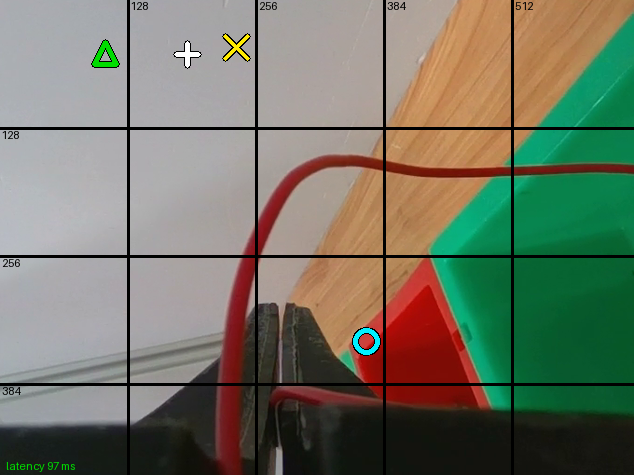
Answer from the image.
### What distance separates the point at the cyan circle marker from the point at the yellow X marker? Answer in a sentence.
The straight-line distance between the point at the cyan circle marker and the point at the yellow X marker is 16.5 cm.

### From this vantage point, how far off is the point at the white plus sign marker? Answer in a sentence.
The point at the white plus sign marker has a depth from the camera of 30.3 cm.

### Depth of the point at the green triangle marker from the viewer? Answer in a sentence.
The point at the green triangle marker lies at roughly 28.5 cm from the camera.

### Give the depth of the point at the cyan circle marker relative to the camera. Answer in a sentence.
The distance between the lens and the point at the cyan circle marker is 30.8 cm.

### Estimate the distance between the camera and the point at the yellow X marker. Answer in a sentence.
The range from the camera to the point at the yellow X marker is 31.0 cm.

